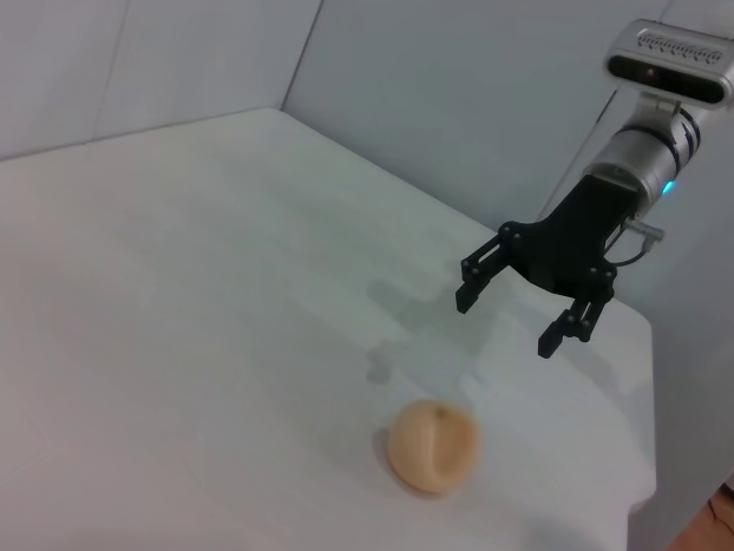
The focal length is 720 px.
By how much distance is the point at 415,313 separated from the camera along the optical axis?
625mm

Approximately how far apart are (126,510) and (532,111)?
64.5 cm

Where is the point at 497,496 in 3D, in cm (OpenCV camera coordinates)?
(8.6, 14.6, 47.9)

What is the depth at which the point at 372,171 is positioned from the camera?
90.1 cm

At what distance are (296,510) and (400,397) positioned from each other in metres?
0.14

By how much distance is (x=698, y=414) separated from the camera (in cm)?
87.7

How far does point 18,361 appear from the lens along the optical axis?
16.39 inches

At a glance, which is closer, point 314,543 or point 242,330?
point 314,543

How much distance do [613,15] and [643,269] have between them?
0.937ft

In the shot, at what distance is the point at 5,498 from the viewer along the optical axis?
0.35m

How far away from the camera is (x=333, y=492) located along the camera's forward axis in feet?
1.40

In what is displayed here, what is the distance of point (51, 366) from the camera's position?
42.3 cm

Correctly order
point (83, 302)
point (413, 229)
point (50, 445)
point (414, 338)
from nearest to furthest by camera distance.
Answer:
point (50, 445) → point (83, 302) → point (414, 338) → point (413, 229)

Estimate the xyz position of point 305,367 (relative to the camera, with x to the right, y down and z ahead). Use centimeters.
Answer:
(-4.4, 6.5, 50.4)

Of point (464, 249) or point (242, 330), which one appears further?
point (464, 249)

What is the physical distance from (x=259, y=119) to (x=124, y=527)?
2.047ft

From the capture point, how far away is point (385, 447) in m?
0.47
